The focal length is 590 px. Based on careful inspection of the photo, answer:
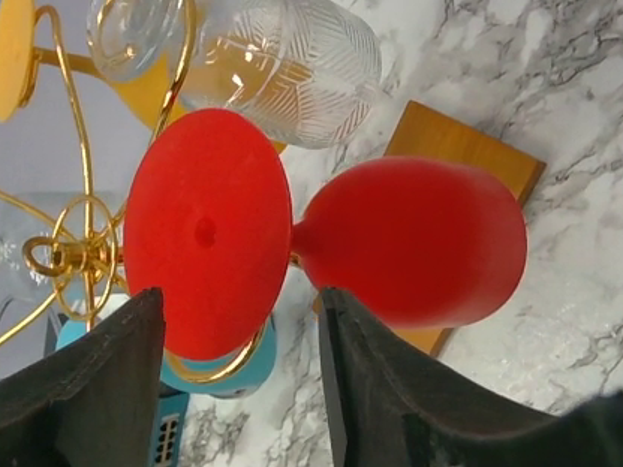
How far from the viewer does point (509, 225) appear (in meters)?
0.26

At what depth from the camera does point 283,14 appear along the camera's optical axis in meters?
0.23

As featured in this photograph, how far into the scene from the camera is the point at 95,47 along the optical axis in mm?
215

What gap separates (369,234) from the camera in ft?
0.72

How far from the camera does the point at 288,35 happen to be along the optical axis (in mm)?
230

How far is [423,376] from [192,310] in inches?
3.86

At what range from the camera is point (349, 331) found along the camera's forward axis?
0.11 m

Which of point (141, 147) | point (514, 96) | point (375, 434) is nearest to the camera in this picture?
point (375, 434)

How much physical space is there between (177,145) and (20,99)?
5.49 inches

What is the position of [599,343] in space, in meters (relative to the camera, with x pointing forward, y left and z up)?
(0.424, -0.200, -0.077)

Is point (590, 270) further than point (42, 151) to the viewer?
No

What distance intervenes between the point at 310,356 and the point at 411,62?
295mm

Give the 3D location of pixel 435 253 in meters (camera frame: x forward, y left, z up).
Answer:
(0.227, -0.046, -0.008)

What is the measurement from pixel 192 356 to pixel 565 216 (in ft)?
1.15

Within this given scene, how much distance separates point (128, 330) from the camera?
4.34 inches

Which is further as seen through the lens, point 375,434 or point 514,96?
point 514,96

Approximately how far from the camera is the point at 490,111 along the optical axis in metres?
0.47

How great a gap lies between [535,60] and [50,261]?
0.38 meters

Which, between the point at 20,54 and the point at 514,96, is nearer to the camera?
the point at 20,54

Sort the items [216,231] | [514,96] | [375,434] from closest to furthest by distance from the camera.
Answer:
1. [375,434]
2. [216,231]
3. [514,96]

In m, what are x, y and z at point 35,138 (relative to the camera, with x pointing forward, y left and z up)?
(0.646, 0.316, 0.109)

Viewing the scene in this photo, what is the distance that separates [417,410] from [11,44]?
0.29m

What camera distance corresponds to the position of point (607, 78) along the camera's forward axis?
42.0 cm
